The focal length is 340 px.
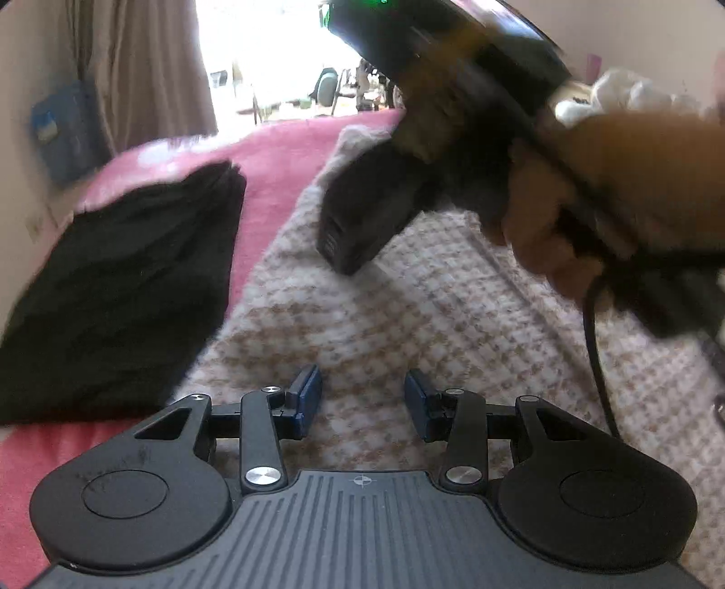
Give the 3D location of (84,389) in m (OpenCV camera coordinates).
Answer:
(-0.165, 0.051, 0.143)

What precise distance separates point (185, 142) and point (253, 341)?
18.38 inches

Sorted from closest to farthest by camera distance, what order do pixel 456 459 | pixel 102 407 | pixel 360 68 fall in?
pixel 456 459 → pixel 102 407 → pixel 360 68

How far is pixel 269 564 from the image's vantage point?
37 mm

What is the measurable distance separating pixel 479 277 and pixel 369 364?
89 mm

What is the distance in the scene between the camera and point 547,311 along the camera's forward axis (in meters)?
0.166

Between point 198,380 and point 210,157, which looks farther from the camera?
point 210,157

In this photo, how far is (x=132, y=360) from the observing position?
16.0 centimetres

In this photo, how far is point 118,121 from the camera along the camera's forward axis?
2.975 ft

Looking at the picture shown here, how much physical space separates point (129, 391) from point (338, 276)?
0.442ft

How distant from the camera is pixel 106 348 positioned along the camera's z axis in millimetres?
164

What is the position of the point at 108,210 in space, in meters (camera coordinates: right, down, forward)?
(-0.283, -0.102, 0.284)

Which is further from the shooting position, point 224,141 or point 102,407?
point 224,141

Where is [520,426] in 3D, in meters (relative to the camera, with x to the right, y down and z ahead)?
(0.043, 0.034, 0.083)

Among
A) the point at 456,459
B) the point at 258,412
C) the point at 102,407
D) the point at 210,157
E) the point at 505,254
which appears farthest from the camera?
the point at 210,157

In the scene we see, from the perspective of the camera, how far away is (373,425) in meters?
0.128

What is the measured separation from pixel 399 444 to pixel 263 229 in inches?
8.20

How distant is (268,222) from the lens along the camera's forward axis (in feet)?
0.896

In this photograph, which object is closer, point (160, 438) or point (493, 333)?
point (160, 438)

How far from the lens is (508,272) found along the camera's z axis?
19.1cm

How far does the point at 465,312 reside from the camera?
171 mm

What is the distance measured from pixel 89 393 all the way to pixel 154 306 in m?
0.071

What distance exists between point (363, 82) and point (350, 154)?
175.8 centimetres
